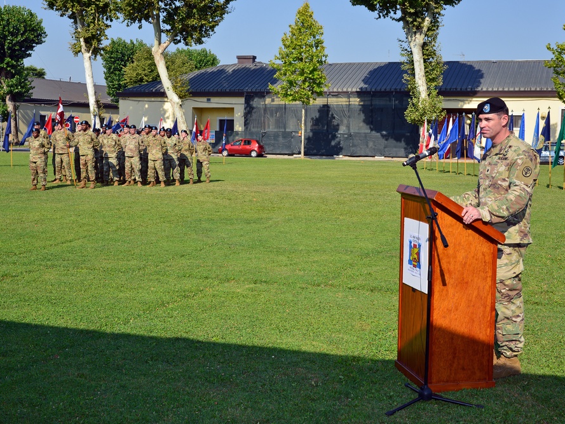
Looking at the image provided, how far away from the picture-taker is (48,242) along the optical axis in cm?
1061

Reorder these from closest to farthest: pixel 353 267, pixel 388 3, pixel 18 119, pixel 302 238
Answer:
1. pixel 353 267
2. pixel 302 238
3. pixel 388 3
4. pixel 18 119

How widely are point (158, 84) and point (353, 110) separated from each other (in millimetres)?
18116

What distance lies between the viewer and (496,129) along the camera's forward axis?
4632mm

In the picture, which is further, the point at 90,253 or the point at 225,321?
the point at 90,253

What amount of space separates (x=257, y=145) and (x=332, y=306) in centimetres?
4394

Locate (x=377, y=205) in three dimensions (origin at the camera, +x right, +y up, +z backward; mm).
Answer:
(2407, 177, -16336)

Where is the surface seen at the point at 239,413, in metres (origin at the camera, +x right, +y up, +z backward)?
(-0.28, -1.31, -4.17)

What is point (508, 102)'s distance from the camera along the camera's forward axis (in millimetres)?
47565

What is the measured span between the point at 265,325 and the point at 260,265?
2878mm

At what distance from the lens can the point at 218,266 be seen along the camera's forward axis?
8.92 meters

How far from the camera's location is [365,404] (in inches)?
171

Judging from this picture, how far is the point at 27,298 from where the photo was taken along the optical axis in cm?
706

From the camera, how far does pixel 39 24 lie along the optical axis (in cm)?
6147

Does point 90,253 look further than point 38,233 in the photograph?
No

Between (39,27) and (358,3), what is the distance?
117 ft

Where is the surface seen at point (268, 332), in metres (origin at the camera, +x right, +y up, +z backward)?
(-0.13, -1.11, -5.91)

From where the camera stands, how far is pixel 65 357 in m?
5.18

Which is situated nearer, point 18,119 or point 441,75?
point 441,75

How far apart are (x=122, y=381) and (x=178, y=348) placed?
32.1 inches

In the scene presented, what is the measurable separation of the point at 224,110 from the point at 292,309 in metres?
51.4

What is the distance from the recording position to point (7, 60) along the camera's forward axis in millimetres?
59512

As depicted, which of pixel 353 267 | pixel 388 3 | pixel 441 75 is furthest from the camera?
pixel 441 75
